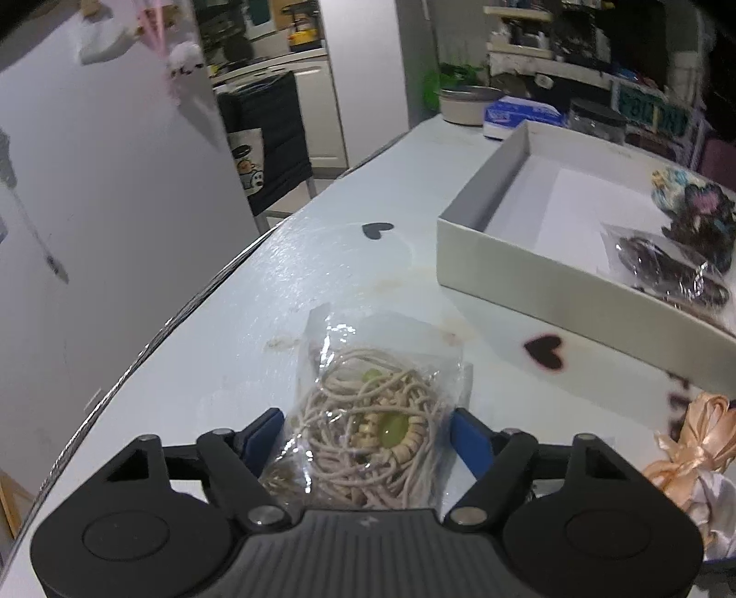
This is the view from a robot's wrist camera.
Under 10 cm from the camera, point column 489, row 542?
Yes.

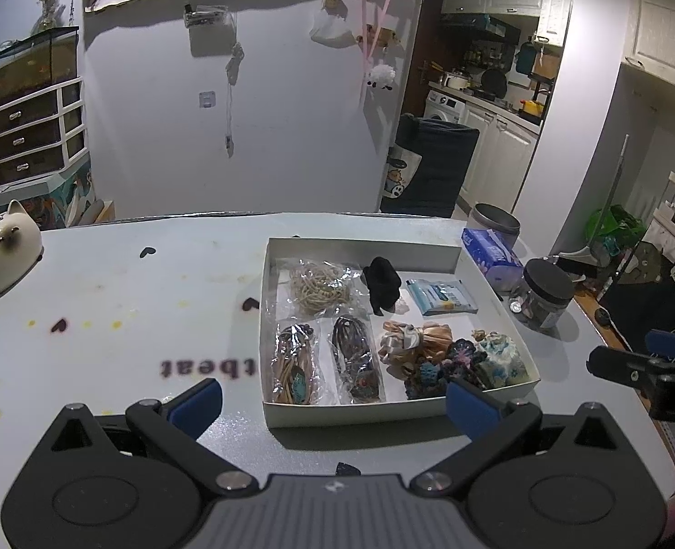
Under 50 cm from the camera, point column 232, row 115?
No.

